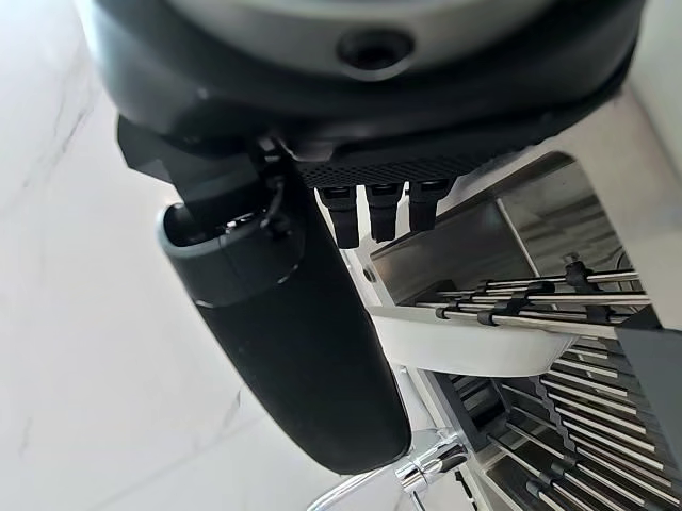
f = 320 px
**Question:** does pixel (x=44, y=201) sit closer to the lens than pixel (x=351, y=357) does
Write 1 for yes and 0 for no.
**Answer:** 0

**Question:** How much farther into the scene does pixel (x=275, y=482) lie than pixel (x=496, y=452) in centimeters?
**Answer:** 11.9

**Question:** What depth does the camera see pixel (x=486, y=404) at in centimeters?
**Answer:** 39.3

